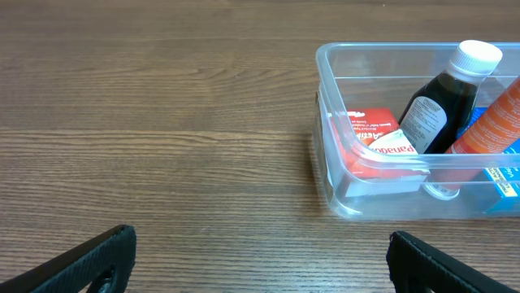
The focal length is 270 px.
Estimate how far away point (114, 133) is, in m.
0.29
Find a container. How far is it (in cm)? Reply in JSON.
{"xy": [374, 73], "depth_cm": 25.4}
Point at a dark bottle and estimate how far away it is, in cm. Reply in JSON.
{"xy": [439, 108], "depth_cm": 22.7}
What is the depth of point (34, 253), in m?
0.20
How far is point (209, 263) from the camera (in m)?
0.20
